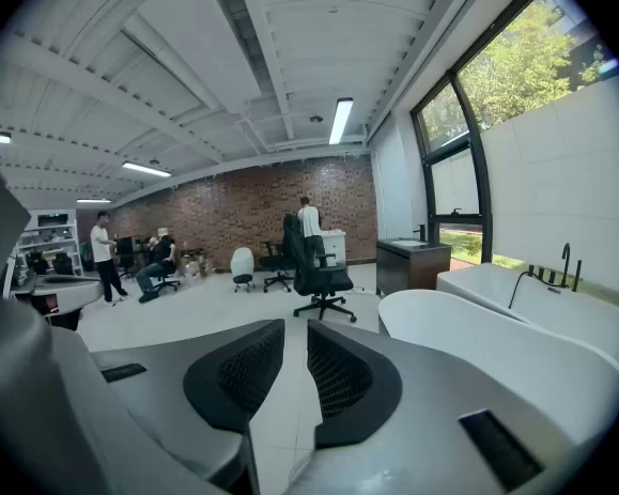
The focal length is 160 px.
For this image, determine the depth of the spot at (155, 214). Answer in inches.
roughly 265.3 inches

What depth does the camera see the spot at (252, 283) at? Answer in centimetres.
roughly 557.2 centimetres

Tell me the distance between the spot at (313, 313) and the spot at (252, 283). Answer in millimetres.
roughly 2951 millimetres

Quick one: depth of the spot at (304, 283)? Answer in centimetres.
roughly 279.9 centimetres

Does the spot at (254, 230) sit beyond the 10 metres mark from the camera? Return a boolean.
false

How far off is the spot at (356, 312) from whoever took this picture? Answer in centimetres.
roughly 339.2 centimetres

